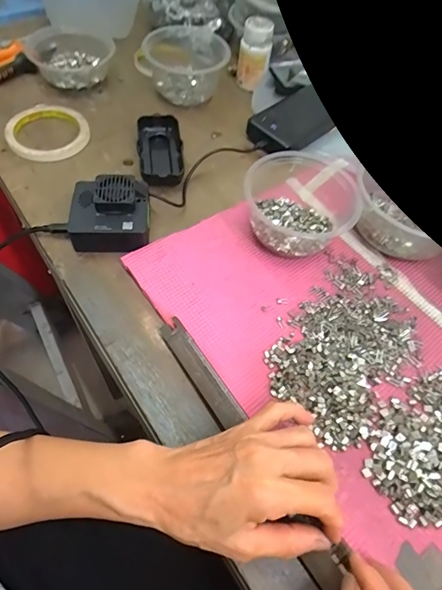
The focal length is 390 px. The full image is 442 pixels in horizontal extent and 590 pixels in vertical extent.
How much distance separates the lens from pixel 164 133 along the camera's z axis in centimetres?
50.4

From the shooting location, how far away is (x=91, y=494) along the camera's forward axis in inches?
9.93

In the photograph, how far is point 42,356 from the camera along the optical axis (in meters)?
1.055

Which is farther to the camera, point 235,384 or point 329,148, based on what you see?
point 329,148

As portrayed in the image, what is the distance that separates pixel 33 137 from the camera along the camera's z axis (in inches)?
19.31

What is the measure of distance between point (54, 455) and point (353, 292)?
0.304 meters

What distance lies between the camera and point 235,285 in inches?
15.50

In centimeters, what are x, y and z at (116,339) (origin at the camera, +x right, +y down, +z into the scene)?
(-9.7, 4.1, 36.2)

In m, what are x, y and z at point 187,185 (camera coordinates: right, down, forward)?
(-0.040, -0.131, 0.469)

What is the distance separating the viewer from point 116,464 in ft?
0.878

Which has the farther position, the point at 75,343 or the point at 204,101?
the point at 75,343

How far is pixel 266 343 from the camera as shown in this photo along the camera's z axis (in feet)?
1.184

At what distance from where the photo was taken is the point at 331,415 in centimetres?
32.3

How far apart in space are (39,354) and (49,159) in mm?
728

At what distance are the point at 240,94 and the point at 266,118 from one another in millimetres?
114

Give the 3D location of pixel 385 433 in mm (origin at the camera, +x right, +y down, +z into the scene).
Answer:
(136, 114, 323)

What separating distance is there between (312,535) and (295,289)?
215 mm

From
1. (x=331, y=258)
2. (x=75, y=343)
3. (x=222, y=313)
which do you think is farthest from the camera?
(x=75, y=343)

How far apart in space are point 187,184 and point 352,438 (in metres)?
0.327

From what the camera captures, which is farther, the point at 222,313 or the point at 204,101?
the point at 204,101

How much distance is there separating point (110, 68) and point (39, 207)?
253 millimetres

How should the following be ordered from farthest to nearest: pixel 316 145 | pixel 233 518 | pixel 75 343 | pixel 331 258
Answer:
pixel 75 343, pixel 316 145, pixel 331 258, pixel 233 518

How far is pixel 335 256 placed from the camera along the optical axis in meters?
0.424
